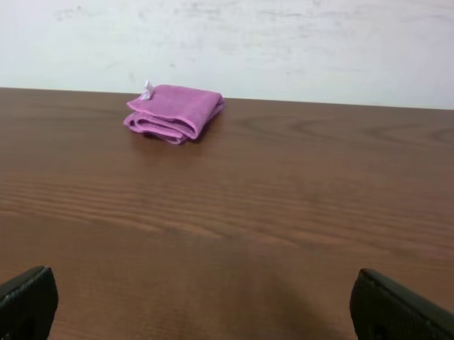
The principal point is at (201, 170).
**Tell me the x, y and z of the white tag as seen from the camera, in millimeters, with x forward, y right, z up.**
503, -86, 118

